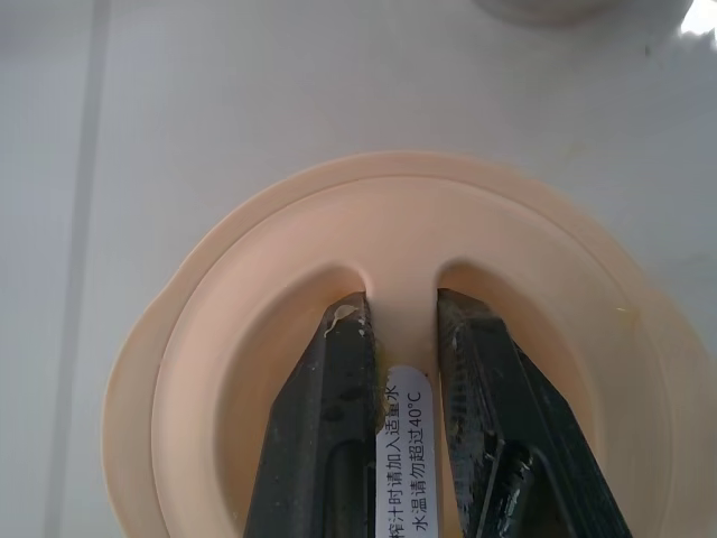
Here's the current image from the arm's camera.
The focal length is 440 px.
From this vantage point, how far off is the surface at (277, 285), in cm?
10.2 centimeters.
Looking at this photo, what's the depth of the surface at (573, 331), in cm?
9.7 centimeters.
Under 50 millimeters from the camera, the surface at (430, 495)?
No.
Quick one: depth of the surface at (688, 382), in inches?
3.8 inches.
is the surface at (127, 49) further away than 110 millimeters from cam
Yes.
